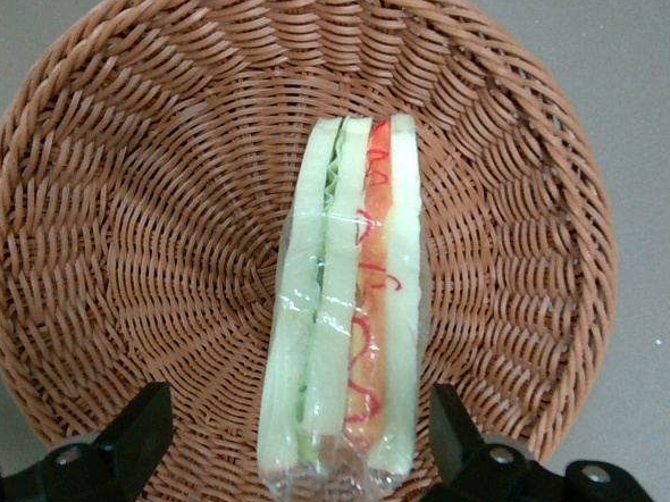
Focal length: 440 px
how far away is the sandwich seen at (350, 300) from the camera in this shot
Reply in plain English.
Maybe 5.8 inches.
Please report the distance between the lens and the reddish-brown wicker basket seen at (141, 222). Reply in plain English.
Approximately 9.5 inches.
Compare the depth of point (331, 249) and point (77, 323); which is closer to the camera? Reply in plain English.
Point (331, 249), by the look of it.
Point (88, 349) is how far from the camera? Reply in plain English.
That's 9.5 inches.
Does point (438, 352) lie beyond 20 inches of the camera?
nope
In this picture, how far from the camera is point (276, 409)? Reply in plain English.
The camera is 5.2 inches from point (276, 409).
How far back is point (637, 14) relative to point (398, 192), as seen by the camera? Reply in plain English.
Estimated 1.8 inches.
